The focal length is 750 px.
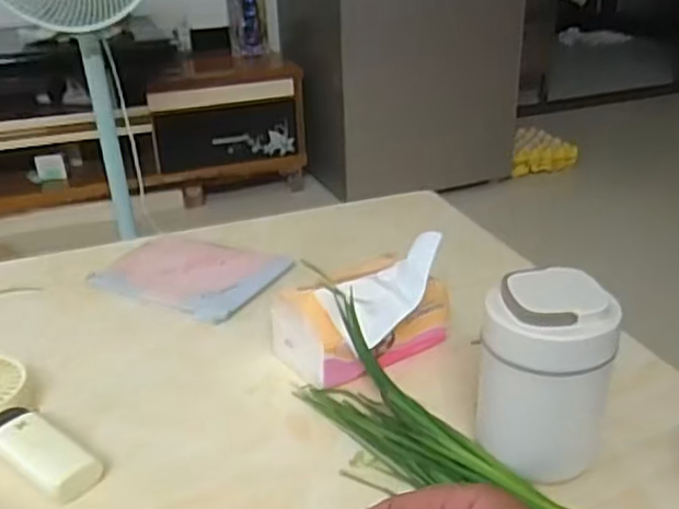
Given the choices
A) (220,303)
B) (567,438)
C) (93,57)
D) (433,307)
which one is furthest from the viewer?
(93,57)

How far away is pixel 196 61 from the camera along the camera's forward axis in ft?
6.688

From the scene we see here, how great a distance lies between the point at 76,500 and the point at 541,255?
167.9 cm

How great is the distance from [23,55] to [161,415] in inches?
59.57

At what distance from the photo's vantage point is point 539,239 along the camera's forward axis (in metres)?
2.007

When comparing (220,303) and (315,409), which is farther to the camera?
(220,303)

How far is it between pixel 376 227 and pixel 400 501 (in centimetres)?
62.4

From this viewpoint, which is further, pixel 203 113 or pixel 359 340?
pixel 203 113

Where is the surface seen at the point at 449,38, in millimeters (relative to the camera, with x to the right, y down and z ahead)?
(261, -505, 1800)

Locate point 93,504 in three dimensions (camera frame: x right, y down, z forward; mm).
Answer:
(-171, 175, 514)

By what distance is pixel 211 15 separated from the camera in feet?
6.753

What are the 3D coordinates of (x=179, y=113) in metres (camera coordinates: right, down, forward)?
(-0.394, -0.344, 1.887)

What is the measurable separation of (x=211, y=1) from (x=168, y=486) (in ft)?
5.769

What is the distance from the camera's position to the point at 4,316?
0.730 m

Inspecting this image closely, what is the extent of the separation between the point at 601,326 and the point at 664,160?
5.523ft

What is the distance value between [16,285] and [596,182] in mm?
1581

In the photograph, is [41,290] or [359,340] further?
[41,290]

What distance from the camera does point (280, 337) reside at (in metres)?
0.664

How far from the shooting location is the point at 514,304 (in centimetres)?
49.2

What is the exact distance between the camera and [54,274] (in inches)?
31.76

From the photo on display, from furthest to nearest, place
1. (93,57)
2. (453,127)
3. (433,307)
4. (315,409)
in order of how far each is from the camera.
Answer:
(453,127) → (93,57) → (433,307) → (315,409)

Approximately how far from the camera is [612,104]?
200.2cm

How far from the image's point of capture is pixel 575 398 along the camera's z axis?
19.83 inches
